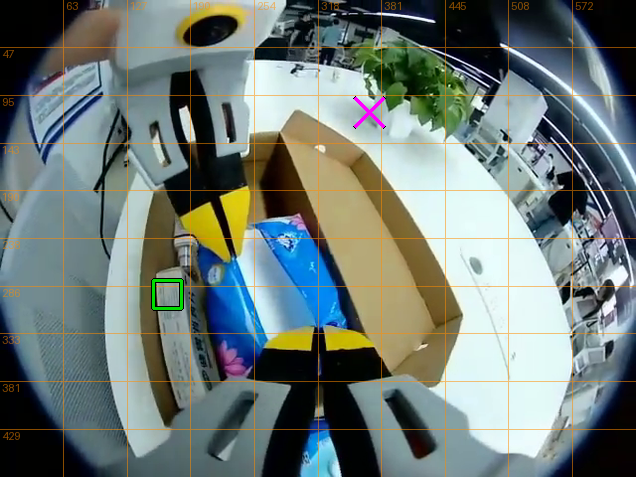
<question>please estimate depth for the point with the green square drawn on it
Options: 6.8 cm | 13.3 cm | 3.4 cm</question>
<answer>13.3 cm</answer>
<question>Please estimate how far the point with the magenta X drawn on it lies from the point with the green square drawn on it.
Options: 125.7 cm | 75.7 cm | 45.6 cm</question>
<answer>75.7 cm</answer>
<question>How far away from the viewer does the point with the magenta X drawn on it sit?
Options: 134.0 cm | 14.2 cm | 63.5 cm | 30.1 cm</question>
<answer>63.5 cm</answer>
